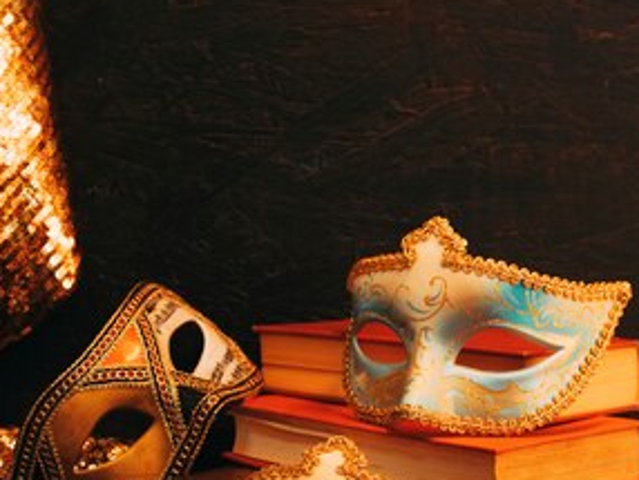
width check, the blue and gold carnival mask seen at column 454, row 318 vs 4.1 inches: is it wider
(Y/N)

Y

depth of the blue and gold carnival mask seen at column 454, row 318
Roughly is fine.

47 inches

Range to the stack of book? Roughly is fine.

46 inches

